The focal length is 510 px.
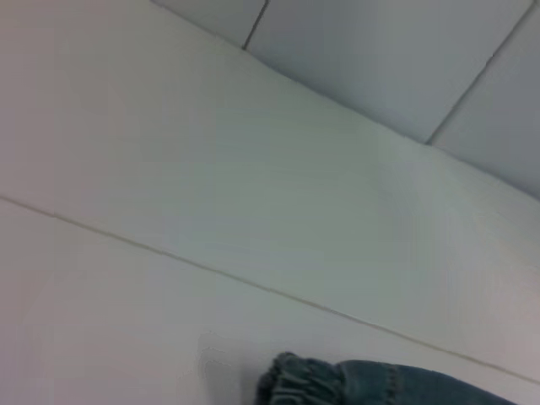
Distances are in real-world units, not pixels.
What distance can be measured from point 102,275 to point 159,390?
0.081 meters

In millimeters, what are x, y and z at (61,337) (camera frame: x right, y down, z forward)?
(-105, 68, 268)

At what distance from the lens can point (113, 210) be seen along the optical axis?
14.39 inches

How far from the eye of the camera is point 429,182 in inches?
31.82

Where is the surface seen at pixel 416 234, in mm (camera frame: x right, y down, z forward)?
(182, 36, 621)

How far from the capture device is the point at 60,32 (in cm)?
53.9

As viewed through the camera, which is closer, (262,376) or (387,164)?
(262,376)

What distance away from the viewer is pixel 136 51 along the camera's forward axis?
601 millimetres

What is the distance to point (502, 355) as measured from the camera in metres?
0.499

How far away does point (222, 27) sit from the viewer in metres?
0.786

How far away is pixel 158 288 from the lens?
0.330 metres

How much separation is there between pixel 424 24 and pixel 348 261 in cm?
50.5

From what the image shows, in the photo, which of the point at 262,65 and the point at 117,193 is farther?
the point at 262,65

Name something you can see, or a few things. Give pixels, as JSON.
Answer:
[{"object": "ruffled waistband", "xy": [299, 384]}]

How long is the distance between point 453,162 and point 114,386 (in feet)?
2.798

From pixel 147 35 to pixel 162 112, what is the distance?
0.195m

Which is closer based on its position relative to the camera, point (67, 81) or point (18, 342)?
point (18, 342)

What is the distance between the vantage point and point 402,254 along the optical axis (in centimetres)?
55.9
